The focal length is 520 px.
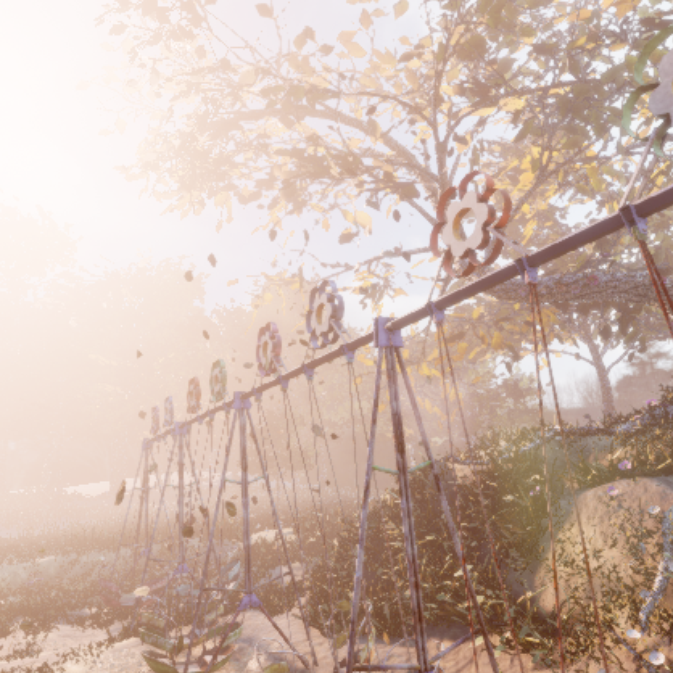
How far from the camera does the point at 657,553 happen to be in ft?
34.1

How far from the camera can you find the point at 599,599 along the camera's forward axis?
10111 mm

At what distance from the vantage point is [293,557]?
927 inches

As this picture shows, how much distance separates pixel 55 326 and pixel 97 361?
997 centimetres

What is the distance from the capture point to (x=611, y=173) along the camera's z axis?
2309cm

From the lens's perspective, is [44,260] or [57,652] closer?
[57,652]

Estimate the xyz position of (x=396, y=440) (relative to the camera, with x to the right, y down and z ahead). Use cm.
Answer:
(80, 138, 676)

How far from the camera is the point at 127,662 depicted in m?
13.3

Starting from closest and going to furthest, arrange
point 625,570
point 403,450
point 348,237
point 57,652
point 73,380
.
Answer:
point 403,450 → point 625,570 → point 57,652 → point 348,237 → point 73,380

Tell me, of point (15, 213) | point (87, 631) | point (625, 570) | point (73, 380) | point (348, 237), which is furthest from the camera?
point (15, 213)

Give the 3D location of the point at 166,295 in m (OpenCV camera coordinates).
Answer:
(-25.64, -6.09, 78.19)

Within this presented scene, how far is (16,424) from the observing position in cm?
5984

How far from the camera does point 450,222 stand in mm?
6121

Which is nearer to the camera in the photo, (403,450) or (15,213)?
(403,450)

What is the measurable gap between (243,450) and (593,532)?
28.0ft

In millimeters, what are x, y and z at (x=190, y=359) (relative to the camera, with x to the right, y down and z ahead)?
(-21053, 3490, 74650)

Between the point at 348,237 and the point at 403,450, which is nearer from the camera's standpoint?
the point at 403,450

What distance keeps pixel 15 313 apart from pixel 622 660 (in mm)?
84119

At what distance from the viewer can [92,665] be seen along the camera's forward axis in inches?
513

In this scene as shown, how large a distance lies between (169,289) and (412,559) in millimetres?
74501

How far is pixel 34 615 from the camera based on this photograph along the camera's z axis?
18529mm

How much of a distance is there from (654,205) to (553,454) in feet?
45.5

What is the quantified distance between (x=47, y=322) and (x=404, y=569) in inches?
2684
